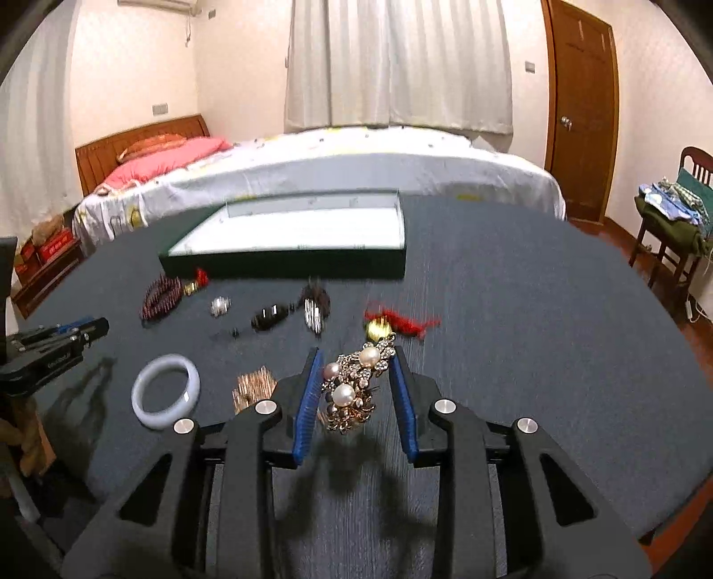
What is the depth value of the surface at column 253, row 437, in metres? Estimated at 0.063 metres.
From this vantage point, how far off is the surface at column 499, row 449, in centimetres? It's 6.1 centimetres away.
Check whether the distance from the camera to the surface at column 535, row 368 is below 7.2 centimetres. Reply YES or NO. NO
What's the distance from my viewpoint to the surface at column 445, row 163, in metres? Approximately 0.567 metres.
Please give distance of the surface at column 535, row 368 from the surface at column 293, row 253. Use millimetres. My estimate is 251 millimetres.
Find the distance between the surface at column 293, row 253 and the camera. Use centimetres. It's roughly 28.0 centimetres from the lens.
